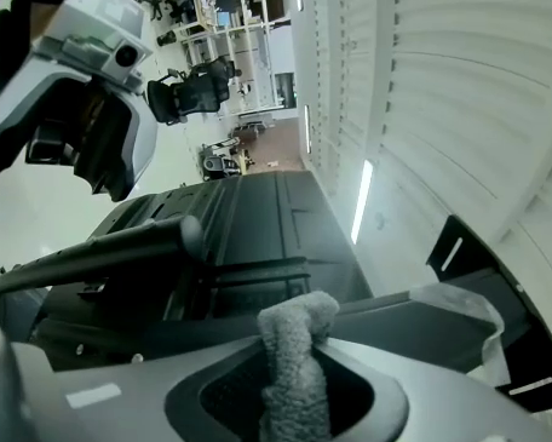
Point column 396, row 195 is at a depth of 190.1 centimeters.
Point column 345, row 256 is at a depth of 30.7 centimeters.
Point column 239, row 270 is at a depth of 23.6 centimeters.
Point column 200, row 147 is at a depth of 386.6 centimeters.
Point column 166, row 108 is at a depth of 190.6 centimeters.
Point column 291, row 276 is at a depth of 22.1 centimeters.
